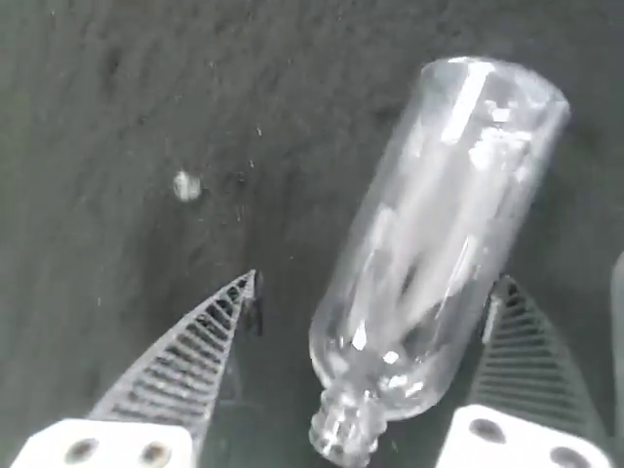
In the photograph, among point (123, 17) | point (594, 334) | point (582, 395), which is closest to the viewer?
point (582, 395)

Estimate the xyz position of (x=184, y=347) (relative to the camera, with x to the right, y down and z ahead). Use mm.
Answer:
(-27, 26, 101)

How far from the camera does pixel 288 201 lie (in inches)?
6.44

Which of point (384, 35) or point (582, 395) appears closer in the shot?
point (582, 395)

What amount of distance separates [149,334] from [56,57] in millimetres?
130

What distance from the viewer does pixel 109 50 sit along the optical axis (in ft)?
0.62

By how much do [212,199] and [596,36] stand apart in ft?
0.47

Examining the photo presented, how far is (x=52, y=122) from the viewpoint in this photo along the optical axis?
193 millimetres

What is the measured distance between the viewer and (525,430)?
0.07 metres

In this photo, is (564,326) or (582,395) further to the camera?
(564,326)

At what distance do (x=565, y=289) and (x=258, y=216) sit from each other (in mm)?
104

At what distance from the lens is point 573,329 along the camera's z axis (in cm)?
13.4

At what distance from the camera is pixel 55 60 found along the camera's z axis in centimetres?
19.6

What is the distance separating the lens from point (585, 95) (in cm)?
14.1

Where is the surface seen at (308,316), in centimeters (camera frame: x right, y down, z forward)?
(0.1, 3.0, 15.6)

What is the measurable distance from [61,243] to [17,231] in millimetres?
23

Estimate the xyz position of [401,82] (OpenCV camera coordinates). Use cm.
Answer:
(3.4, -5.3, 15.7)

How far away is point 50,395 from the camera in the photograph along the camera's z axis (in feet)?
0.60

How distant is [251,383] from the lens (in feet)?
0.52

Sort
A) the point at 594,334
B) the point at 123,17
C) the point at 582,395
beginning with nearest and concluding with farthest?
the point at 582,395 < the point at 594,334 < the point at 123,17

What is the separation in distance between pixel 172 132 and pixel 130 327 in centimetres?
7.9

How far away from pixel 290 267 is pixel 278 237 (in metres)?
0.01
